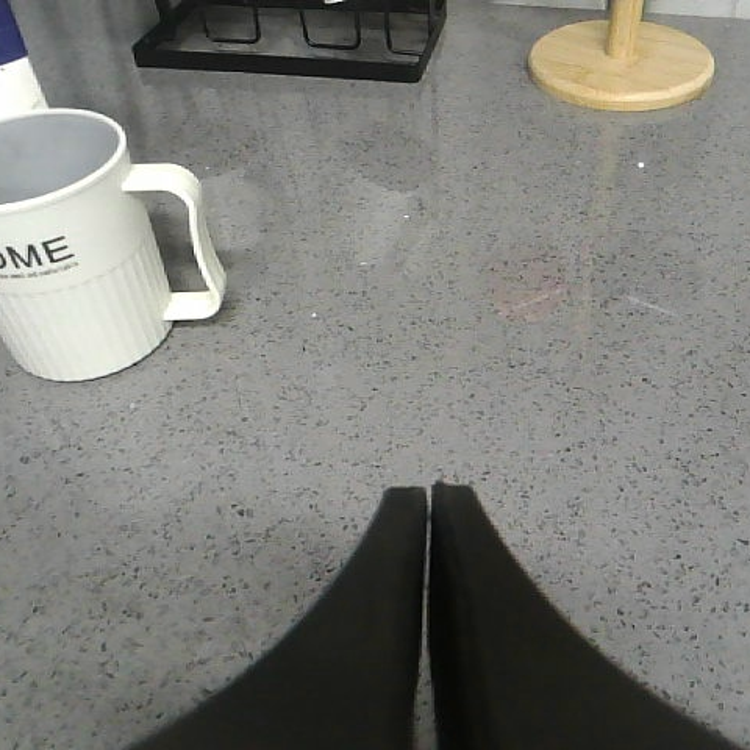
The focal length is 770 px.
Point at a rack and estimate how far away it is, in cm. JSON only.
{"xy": [377, 39], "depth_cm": 61.4}
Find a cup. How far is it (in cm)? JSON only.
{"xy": [41, 219], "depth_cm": 29.5}
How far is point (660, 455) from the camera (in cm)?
31.9
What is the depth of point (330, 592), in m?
0.08
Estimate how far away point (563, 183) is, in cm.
47.0
